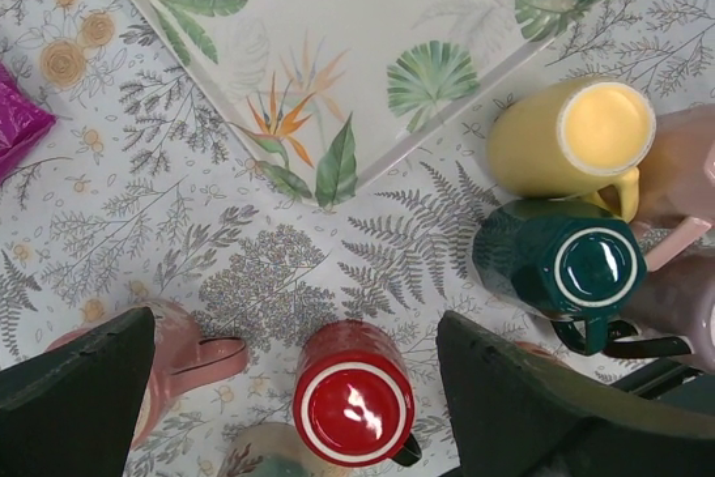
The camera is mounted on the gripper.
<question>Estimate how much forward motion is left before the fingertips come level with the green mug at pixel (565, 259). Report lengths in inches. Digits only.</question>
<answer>4.2</answer>
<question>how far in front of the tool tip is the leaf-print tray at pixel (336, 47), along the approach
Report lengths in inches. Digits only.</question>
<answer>11.8</answer>
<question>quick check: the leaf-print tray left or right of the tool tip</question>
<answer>right</answer>
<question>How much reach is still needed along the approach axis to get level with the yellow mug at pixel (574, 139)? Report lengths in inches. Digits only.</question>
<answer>6.4</answer>
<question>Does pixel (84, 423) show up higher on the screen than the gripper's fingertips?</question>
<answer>no</answer>
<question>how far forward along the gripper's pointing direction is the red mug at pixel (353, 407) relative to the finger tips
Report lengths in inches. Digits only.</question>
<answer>2.4</answer>
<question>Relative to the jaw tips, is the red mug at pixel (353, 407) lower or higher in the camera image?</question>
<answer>lower</answer>
